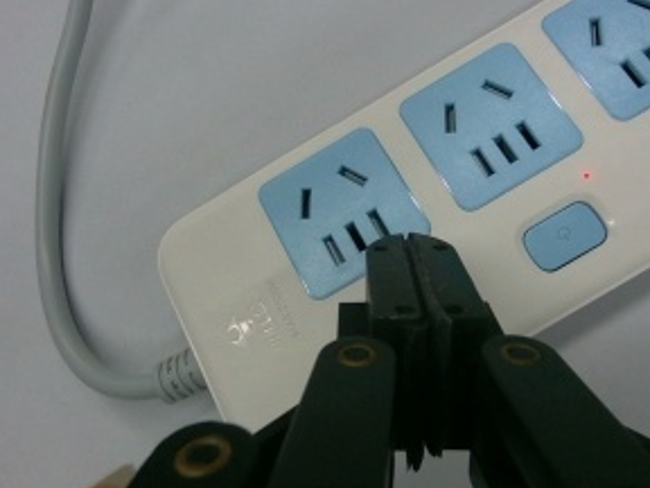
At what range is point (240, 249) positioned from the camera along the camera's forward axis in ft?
0.419

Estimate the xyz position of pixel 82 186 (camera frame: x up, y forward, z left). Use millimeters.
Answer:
(20, 180, 85)

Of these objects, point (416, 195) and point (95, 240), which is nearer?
point (416, 195)

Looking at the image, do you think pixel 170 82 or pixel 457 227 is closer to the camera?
pixel 457 227

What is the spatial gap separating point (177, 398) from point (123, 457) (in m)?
0.036

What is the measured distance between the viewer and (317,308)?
0.392ft

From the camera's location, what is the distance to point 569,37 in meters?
0.117

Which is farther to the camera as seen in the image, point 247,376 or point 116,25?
point 116,25

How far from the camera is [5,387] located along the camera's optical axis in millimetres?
171

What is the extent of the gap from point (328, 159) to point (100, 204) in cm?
9.4

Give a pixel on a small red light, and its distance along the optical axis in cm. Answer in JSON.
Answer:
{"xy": [587, 175], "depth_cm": 11.0}

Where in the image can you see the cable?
[59, 197]

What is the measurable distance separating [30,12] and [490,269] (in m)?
0.206

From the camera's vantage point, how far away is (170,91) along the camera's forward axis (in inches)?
7.08

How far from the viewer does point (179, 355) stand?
5.40 inches

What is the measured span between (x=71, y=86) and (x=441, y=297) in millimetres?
165

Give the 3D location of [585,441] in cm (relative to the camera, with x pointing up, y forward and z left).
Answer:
(-2.2, 5.2, -2.9)

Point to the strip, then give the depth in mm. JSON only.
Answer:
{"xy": [231, 276], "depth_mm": 127}

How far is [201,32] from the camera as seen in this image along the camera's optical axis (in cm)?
18.2

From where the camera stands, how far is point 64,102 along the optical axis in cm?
18.2
